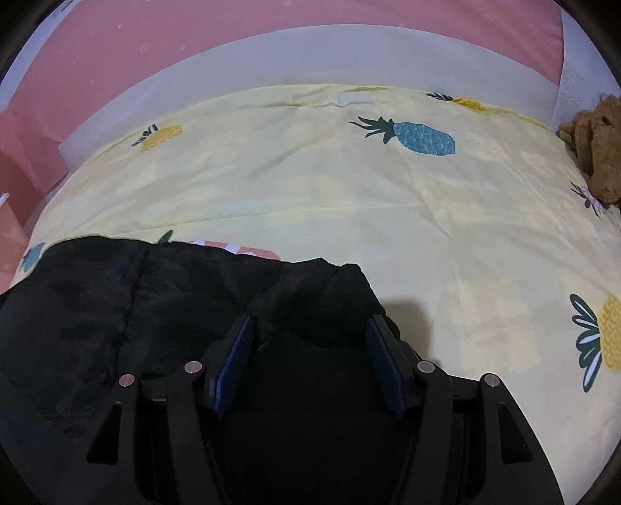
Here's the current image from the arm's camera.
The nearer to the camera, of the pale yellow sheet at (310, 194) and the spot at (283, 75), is the pale yellow sheet at (310, 194).
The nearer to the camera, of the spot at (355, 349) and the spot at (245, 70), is the spot at (355, 349).
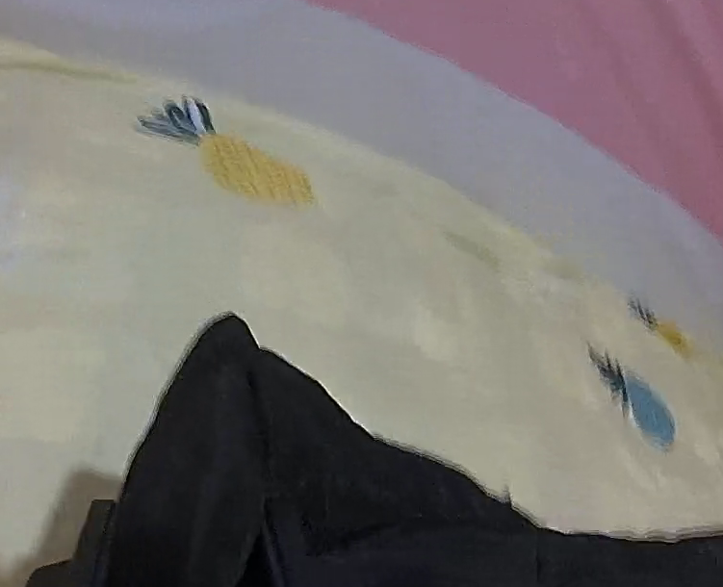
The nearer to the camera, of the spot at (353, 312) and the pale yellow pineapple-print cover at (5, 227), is the pale yellow pineapple-print cover at (5, 227).
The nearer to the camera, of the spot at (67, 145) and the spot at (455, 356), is the spot at (67, 145).
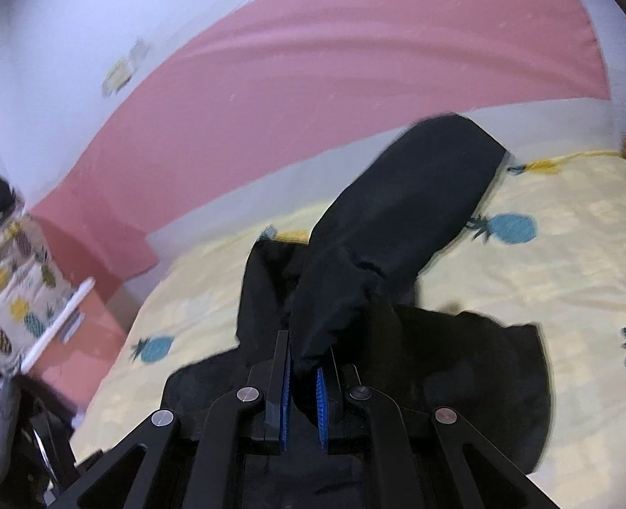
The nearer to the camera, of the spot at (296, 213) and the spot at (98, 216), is the spot at (296, 213).
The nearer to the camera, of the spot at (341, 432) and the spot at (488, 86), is the spot at (341, 432).
